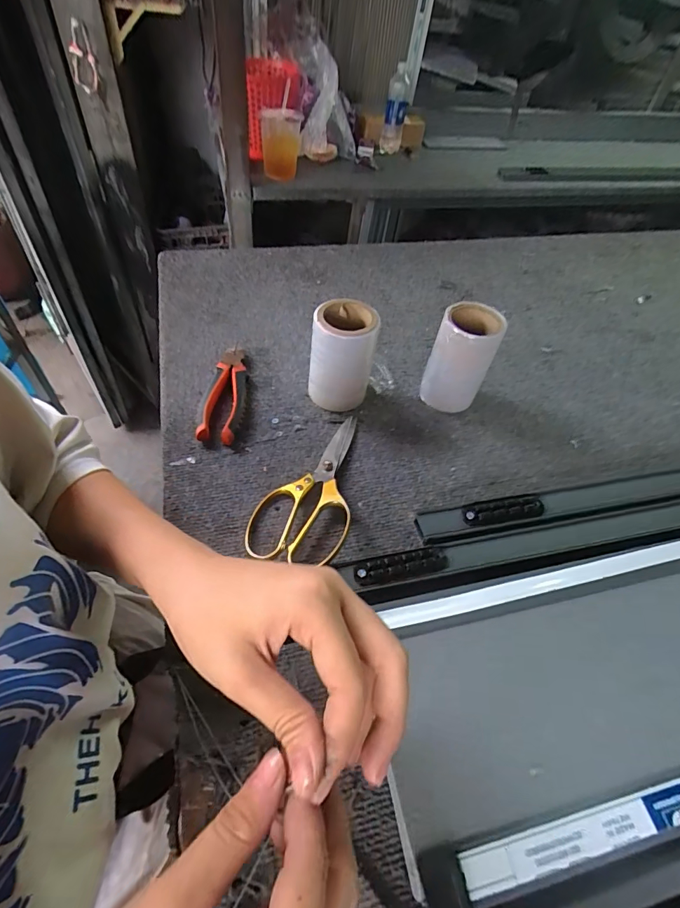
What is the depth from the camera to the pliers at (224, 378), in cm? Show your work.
Edges: (237, 349), (207, 443)
Actual size across the view ≈ 11.0 cm
Size in the image = √((237 − 207)² + (443 − 349)²) = 99 px
Focal length ≈ 440 px
Distance from the camera = focal length × actual size / size in the image = 440 × 11.0 / 99 = 48.9 cm
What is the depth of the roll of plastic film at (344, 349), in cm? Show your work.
Edges: (349, 298), (335, 413)
Actual size across the view ≈ 12.4 cm
Size in the image = √((349 − 335)² + (413 − 298)²) = 116 px
Distance from the camera = focal length × actual size / size in the image = 440 × 12.4 / 116 = 47.0 cm
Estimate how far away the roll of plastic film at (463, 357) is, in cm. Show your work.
Edges: (481, 303), (443, 412)
Actual size across the view ≈ 12.8 cm
Size in the image = √((481 − 443)² + (412 − 303)²) = 115 px
Distance from the camera = focal length × actual size / size in the image = 440 × 12.8 / 115 = 49.0 cm
